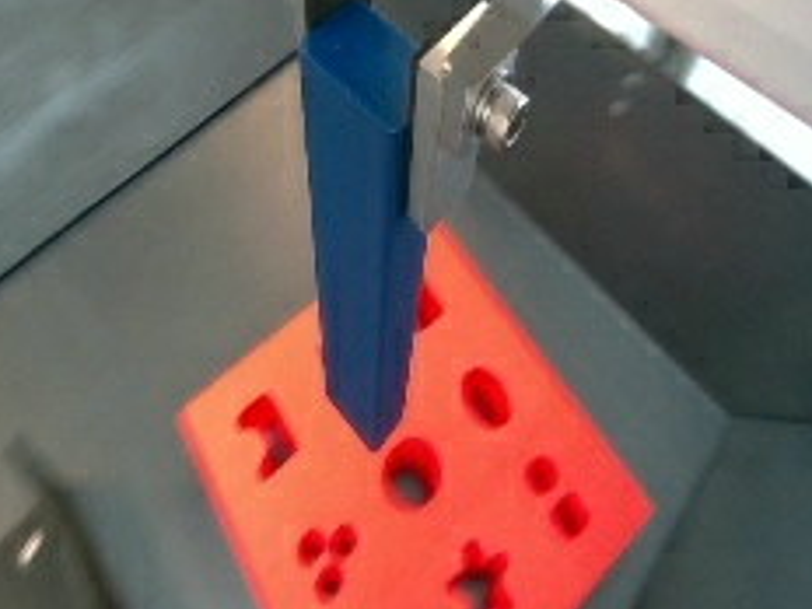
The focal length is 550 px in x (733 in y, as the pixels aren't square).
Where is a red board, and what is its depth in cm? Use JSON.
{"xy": [449, 554], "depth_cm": 34.4}
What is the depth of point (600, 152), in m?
0.440
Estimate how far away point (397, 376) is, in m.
0.214
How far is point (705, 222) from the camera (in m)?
0.397
